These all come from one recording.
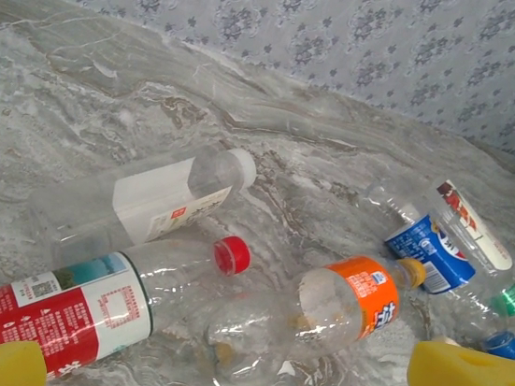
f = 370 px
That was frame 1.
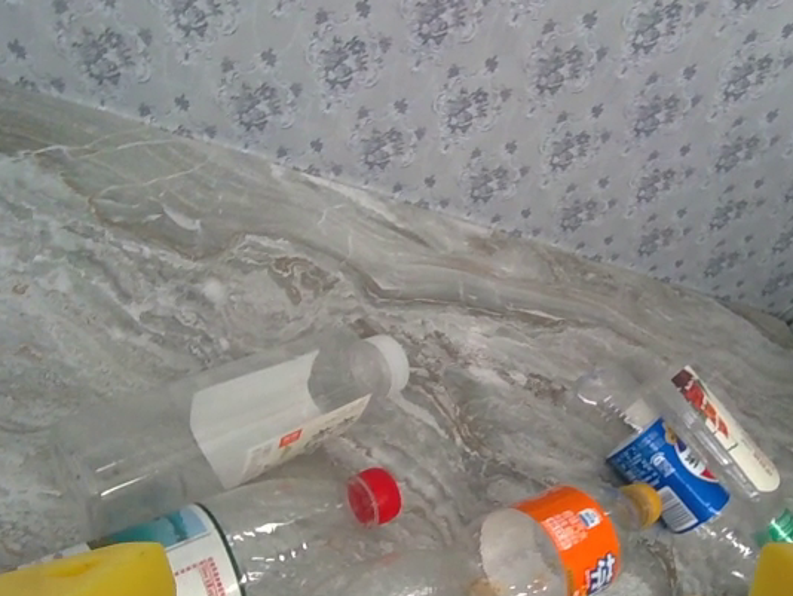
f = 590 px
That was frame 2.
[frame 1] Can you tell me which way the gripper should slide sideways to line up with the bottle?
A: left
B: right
A
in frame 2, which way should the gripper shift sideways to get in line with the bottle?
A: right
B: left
B
